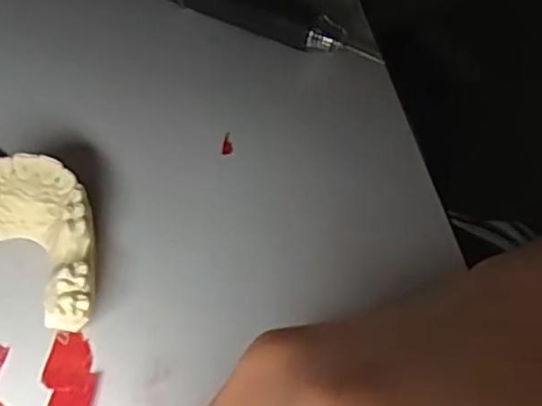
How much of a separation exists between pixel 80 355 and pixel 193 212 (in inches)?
2.71

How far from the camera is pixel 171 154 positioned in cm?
27.6

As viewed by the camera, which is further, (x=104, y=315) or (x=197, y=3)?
(x=197, y=3)

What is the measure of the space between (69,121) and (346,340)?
0.167 metres

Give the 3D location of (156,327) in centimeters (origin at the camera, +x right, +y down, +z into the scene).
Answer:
(-4.0, 4.4, 23.7)

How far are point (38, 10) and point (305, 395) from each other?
24.0 cm

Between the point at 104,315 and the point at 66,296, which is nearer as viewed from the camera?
the point at 66,296

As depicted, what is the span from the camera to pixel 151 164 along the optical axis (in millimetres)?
272

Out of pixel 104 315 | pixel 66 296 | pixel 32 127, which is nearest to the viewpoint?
pixel 66 296

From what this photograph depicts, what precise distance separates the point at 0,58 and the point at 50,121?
0.152ft

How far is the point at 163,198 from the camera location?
0.267m

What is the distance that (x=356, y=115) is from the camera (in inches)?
11.31

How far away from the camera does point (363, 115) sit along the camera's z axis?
0.943ft

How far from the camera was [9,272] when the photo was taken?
0.245 m

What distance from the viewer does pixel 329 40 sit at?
289 millimetres

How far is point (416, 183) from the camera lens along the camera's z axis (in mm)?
268

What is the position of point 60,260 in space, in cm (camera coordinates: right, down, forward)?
(-7.2, 2.0, 22.8)

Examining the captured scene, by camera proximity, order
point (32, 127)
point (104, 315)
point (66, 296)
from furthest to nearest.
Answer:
point (32, 127) → point (104, 315) → point (66, 296)

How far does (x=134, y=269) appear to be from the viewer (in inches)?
9.78

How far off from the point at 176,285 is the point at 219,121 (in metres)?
0.075

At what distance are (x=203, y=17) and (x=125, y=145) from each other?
7.3 cm

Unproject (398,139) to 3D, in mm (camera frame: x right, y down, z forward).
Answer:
(53, -26, 285)
